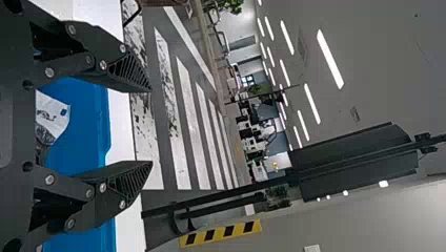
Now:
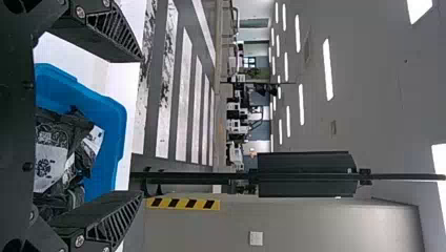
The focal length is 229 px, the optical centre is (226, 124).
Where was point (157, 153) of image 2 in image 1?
[179, 186]
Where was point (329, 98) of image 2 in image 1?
[340, 86]
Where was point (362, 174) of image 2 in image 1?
[420, 141]
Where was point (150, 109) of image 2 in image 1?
[161, 141]
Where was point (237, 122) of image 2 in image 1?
[252, 140]
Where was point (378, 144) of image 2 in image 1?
[413, 114]
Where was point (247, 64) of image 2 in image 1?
[246, 83]
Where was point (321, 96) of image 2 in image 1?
[330, 86]
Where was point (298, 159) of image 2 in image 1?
[336, 145]
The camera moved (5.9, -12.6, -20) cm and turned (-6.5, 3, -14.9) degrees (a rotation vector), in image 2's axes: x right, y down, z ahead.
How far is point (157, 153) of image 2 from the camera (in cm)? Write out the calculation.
Same point in image 1: (179, 186)
Lens distortion: small
Corrected for the turn = (179, 186) rotated by (6.5, -3, 14.9) degrees = (157, 144)
Shift in y = 144 - 153 = -9 px, too small to triangulate
Estimated depth ≈ 274.8 cm
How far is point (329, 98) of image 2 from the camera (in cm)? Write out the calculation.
Same point in image 1: (340, 86)
Lens distortion: small
Corrected for the turn = (340, 86) rotated by (6.5, -3, 14.9) degrees = (337, 90)
Shift in x = 337 - 329 = 8 px, too small to triangulate
Estimated depth ≈ 444.4 cm
